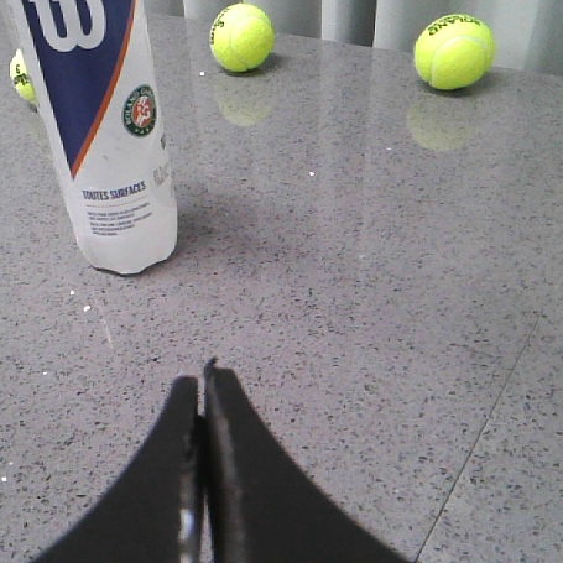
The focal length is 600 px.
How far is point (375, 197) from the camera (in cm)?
43.0
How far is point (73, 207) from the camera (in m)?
0.371
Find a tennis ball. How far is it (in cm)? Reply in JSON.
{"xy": [454, 48], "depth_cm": 49.8}
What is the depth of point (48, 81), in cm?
31.3
